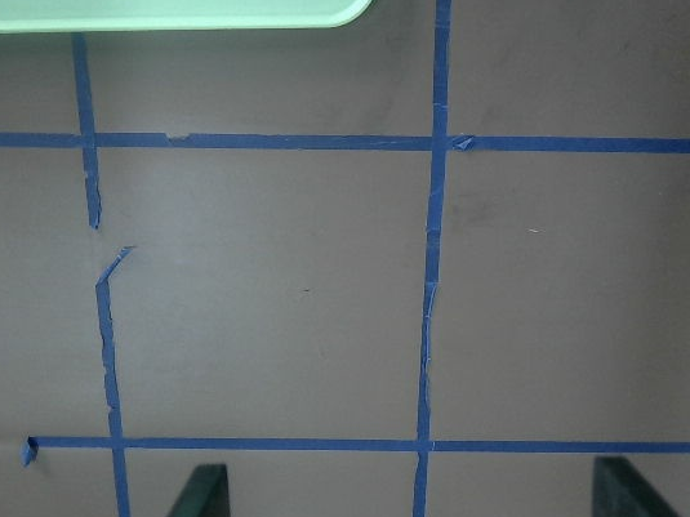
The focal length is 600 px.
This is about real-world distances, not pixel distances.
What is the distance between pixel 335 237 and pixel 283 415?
0.15 metres

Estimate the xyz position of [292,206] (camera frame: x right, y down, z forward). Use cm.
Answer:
(-3.8, -3.7, 42.9)

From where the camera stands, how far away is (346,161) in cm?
42.0

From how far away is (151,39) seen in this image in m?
0.40

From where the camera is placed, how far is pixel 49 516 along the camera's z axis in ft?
1.65

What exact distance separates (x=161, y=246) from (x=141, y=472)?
0.19 meters

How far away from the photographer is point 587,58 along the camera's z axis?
0.40m

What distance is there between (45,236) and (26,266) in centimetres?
2.8

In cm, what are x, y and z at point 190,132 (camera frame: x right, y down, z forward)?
(-10.7, -8.7, 41.6)

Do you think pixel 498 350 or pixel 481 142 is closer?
pixel 481 142

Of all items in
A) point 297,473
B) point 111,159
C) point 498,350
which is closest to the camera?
point 111,159

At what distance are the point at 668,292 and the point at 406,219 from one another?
20.4 cm

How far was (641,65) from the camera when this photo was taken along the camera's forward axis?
1.305 feet

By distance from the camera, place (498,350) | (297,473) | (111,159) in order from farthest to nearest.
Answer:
1. (297,473)
2. (498,350)
3. (111,159)

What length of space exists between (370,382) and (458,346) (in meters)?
0.07

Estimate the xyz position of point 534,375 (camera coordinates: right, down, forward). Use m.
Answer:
(0.147, 0.091, 0.460)

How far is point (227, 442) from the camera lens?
48.1 cm

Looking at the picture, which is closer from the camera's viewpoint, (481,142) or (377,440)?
(481,142)

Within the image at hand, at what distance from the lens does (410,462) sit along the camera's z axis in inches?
18.99

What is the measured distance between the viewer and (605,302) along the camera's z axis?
1.453 feet

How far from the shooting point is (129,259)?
44.2 cm

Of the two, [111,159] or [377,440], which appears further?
[377,440]

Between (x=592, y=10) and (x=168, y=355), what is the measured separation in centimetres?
38.8
